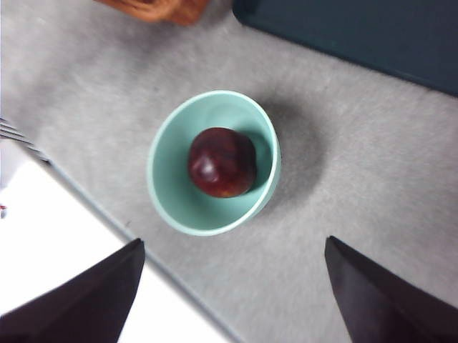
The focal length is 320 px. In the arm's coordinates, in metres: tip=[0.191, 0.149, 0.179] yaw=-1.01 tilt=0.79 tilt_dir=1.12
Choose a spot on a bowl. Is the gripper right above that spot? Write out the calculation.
Bowl: pixel (172, 192)
Going straight down, the gripper lands at: (328, 257)
Offset right in the picture ≈ -0.123 m
Offset up in the picture ≈ 0.055 m
Picture right, in the arm's axes = (cos(yaw), sin(yaw)) = (cos(-1.01), sin(-1.01)) = (0.532, -0.847)
Picture up, in the arm's axes = (-sin(yaw), cos(yaw)) = (0.847, 0.532)
Move = offset right * picture right + offset up * picture up = -0.123 * (0.532, -0.847) + 0.055 * (0.847, 0.532) = (-0.019, 0.133) m
Target = tip + move = (0.191, 0.149) + (-0.019, 0.133) = (0.172, 0.282) m
Length of the move = sqrt((-0.019)^2 + 0.133^2) = 0.134 m
Lined up (within 0.02 m)? 0.134 >= 0.02, so no
